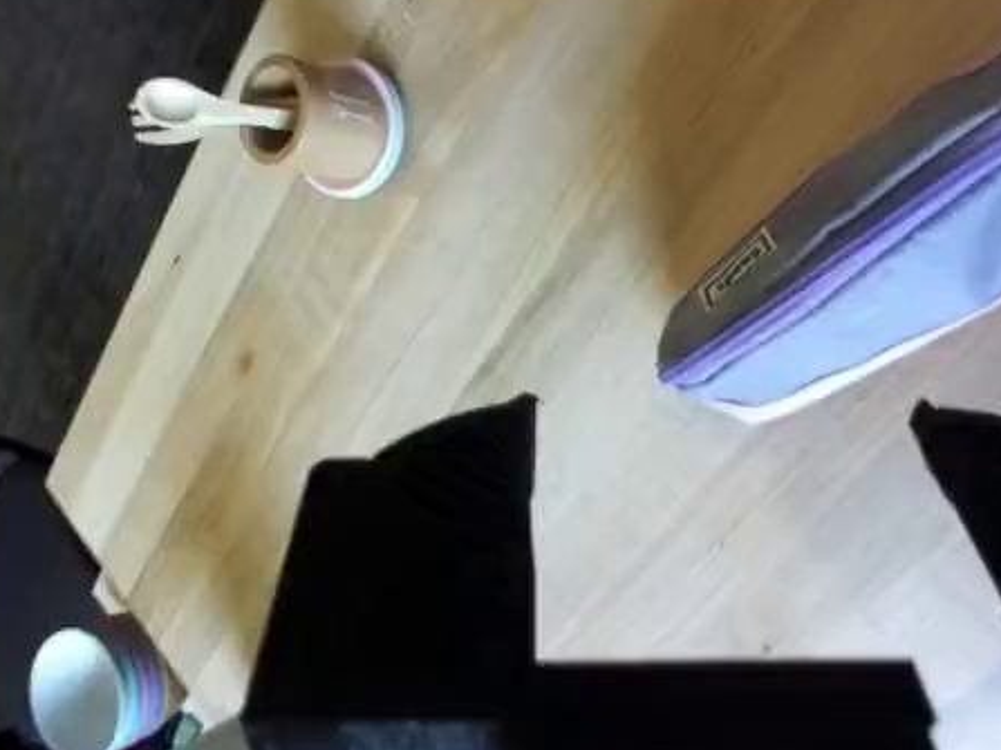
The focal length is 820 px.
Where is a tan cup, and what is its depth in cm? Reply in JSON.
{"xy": [343, 144], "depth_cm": 45.0}
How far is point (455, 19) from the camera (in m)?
0.457
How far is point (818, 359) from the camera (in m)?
0.300
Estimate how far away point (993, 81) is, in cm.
27.2
